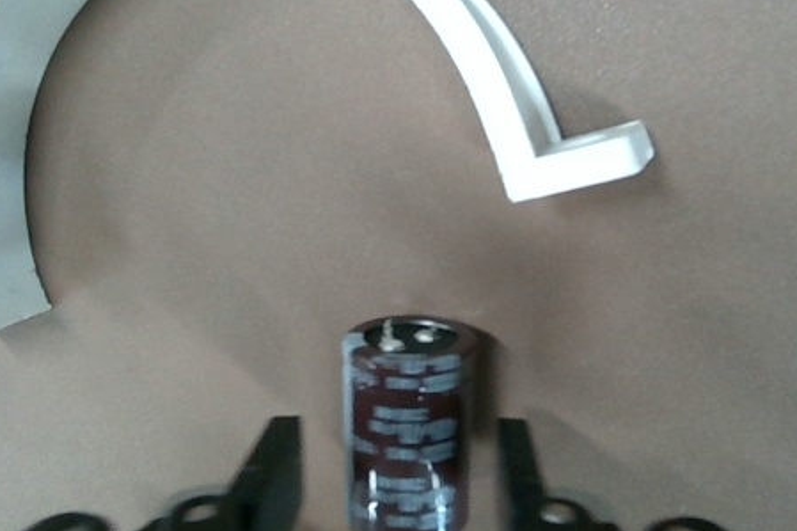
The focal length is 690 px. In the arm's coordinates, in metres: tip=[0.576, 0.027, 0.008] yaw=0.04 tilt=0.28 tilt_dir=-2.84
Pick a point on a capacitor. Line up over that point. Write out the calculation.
Capacitor: at (412, 434)
Spot straight below the gripper: (395, 479)
Offset right in the picture ≈ 0.009 m
Offset up in the picture ≈ 0.019 m
Picture right, in the arm's axes = (cos(yaw), sin(yaw)) = (cos(0.04), sin(0.04)) = (0.999, 0.040)
Picture up, in the arm's axes = (-sin(yaw), cos(yaw)) = (-0.040, 0.999)
Move = offset right × picture right + offset up × picture up = 0.009 × (0.999, 0.040) + 0.019 × (-0.040, 0.999) = (0.008, 0.019) m
Target = tip + move = (0.576, 0.027) + (0.008, 0.019) = (0.584, 0.046) m
Length of the move = √(0.008² + 0.019²) = 0.021 m
Lined up before moving (within 0.02 m)? 0.021 ≥ 0.02, so no
